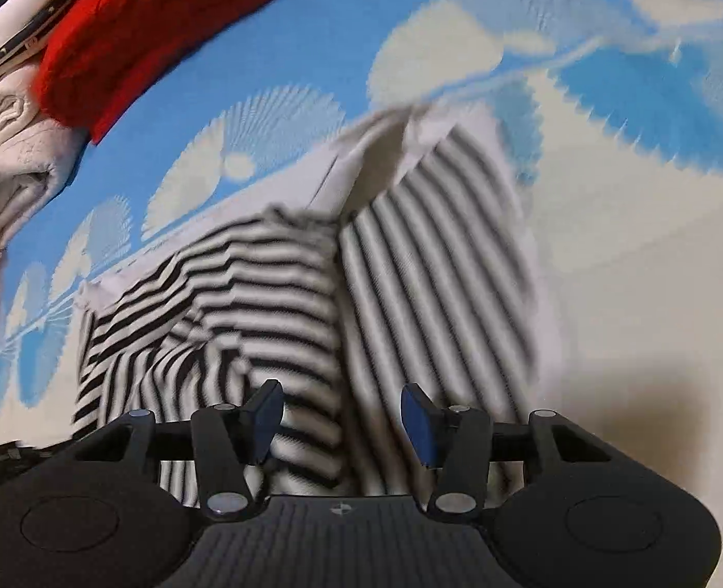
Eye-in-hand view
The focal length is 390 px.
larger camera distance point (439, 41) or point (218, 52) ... Point (218, 52)
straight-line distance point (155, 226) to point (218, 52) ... 34 cm
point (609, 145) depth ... 21 cm
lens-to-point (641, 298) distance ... 17 cm
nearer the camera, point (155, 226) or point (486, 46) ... Point (486, 46)
